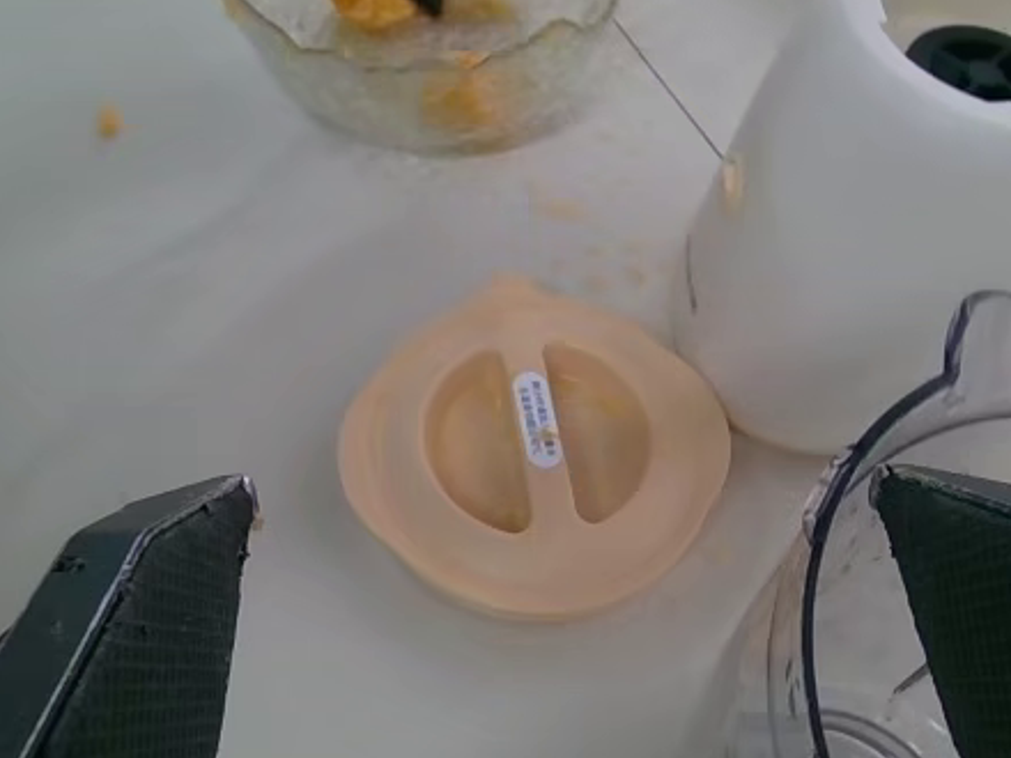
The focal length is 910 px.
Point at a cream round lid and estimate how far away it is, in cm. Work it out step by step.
Location: (534, 453)
Opposite edges: (400, 347), (672, 565)
Apparent span = sqrt((672 - 400)^2 + (565 - 347)^2) = 349 px
Physical span ≈ 11.7 cm
Depth = focal length * physical span / apparent span = 910 * 11.7 / 349 = 30.5 cm
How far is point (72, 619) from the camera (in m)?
0.066
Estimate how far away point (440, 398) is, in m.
0.312
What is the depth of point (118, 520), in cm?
8.1
